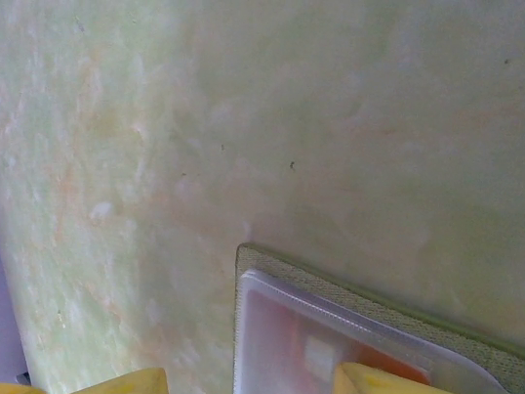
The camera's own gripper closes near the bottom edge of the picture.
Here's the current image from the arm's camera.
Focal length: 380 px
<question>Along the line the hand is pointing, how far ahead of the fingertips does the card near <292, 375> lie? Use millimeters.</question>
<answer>20 millimeters</answer>
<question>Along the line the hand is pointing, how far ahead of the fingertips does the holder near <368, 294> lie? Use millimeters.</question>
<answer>11 millimeters</answer>
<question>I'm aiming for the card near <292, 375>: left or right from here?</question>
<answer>Right</answer>
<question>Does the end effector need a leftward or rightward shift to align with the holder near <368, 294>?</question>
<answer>Right</answer>
